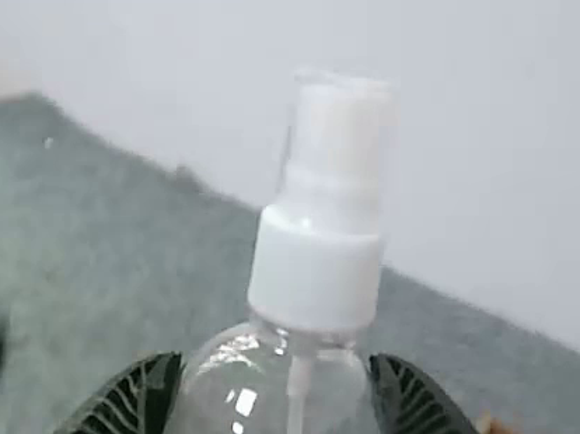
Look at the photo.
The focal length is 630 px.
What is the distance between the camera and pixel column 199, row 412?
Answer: 119mm
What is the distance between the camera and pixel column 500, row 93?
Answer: 473mm
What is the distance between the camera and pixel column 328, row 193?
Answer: 107mm
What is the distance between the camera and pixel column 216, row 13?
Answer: 577mm
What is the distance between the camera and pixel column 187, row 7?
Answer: 594mm
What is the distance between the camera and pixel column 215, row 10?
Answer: 577mm
